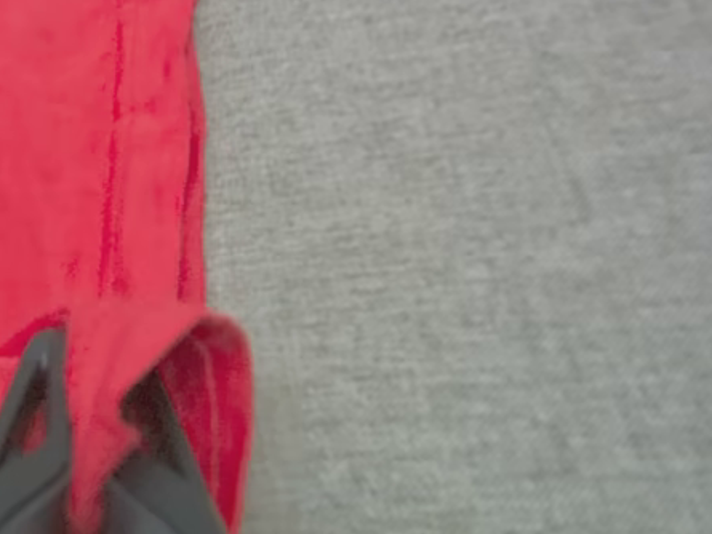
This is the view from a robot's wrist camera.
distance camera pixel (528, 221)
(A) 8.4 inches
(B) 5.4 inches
(B)
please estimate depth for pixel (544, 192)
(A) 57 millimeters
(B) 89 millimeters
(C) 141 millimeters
(C)
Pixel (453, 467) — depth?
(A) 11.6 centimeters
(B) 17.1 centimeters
(A)
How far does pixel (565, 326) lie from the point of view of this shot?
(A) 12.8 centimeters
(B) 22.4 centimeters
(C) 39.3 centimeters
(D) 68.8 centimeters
(A)
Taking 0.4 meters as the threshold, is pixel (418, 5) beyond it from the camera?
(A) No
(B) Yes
(A)
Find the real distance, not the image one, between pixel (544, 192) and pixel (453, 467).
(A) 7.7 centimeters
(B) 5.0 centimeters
(B)
